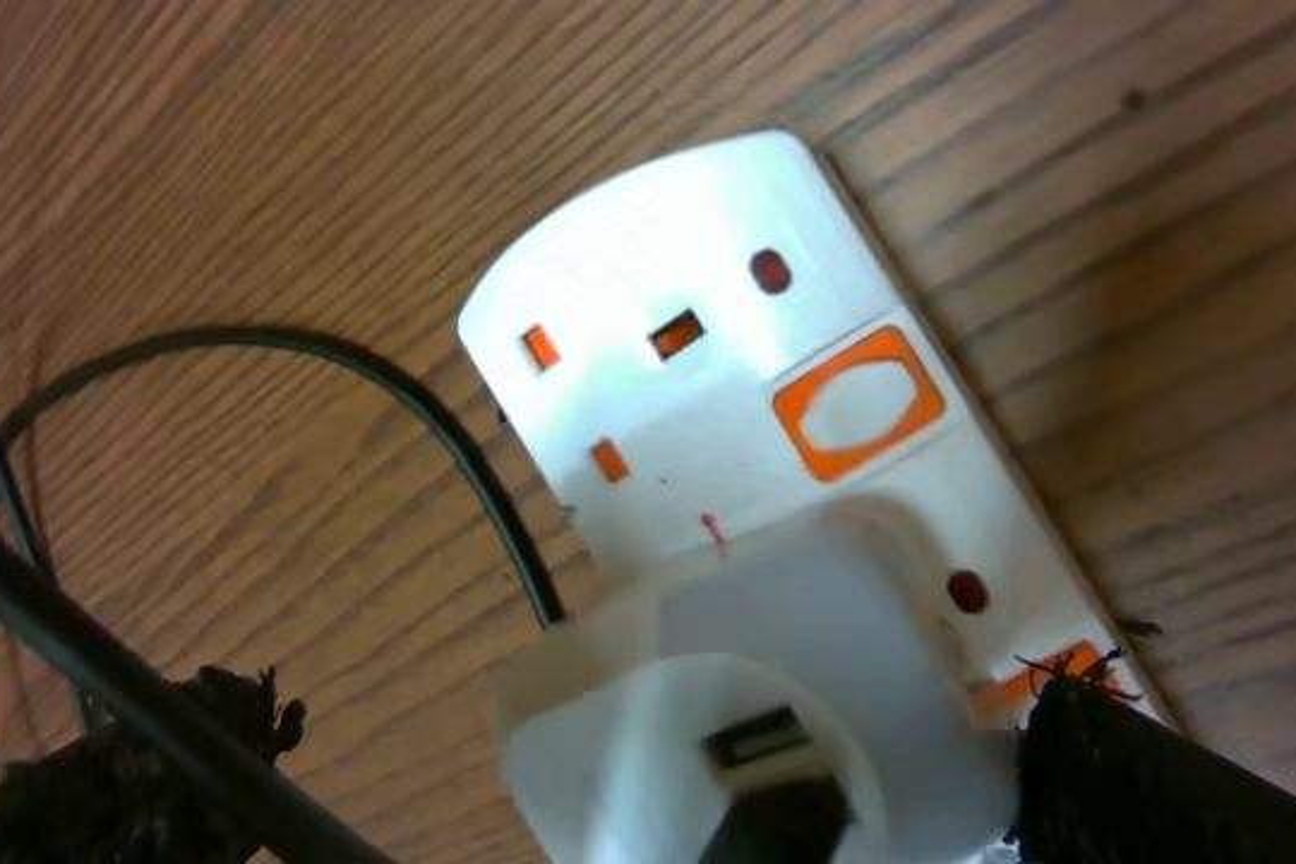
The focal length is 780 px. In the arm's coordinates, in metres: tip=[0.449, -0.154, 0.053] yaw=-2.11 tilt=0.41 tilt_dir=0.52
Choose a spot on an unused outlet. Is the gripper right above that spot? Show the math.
Unused outlet: pixel (673, 337)
Where the gripper would land: (654, 710)
Offset right in the image ≈ -0.010 m (measured in the arm's xy plane; from this camera angle, the point appears right of the landing spot)
Offset up in the image ≈ 0.042 m
Image right, in the arm's axes = (cos(yaw), sin(yaw)) = (cos(-2.11), sin(-2.11)) = (-0.513, -0.858)
Image up, in the arm's axes = (-sin(yaw), cos(yaw)) = (0.858, -0.513)
Move = offset right × image right + offset up × image up = -0.010 × (-0.513, -0.858) + 0.042 × (0.858, -0.513) = (0.041, -0.013) m
New position = tip + move = (0.449, -0.154) + (0.041, -0.013) = (0.490, -0.167) m
Length of the move = √(0.041² + (-0.013)²) = 0.043 m
Lined up (within 0.02 m)? 0.043 ≥ 0.02, so no
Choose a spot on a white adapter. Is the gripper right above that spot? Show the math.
White adapter: pixel (730, 697)
Where the gripper would land: (654, 710)
Offset right in the image ≈ 0.010 m
Offset up in the image ≈ 0.005 m
Image right, in the arm's axes = (cos(yaw), sin(yaw)) = (cos(-2.11), sin(-2.11)) = (-0.513, -0.858)
Image up, in the arm's axes = (-sin(yaw), cos(yaw)) = (0.858, -0.513)
Move = offset right × image right + offset up × image up = 0.010 × (-0.513, -0.858) + 0.005 × (0.858, -0.513) = (-0.001, -0.011) m
New position = tip + move = (0.449, -0.154) + (-0.001, -0.011) = (0.448, -0.165) m
Length of the move = √((-0.001)² + (-0.011)²) = 0.011 m
Lined up (within 0.02 m)? 0.011 < 0.02, so yes
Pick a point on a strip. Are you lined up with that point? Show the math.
Strip: pixel (661, 265)
Where the gripper would land: (654, 710)
Offset right in the image ≈ -0.012 m
Offset up in the image ≈ 0.053 m
Image right, in the arm's axes = (cos(yaw), sin(yaw)) = (cos(-2.11), sin(-2.11)) = (-0.513, -0.858)
Image up, in the arm's axes = (-sin(yaw), cos(yaw)) = (0.858, -0.513)
Move = offset right × image right + offset up × image up = -0.012 × (-0.513, -0.858) + 0.053 × (0.858, -0.513) = (0.052, -0.017) m
New position = tip + move = (0.449, -0.154) + (0.052, -0.017) = (0.501, -0.171) m
Length of the move = √(0.052² + (-0.017)²) = 0.055 m
Lined up (within 0.02 m)? 0.055 ≥ 0.02, so no
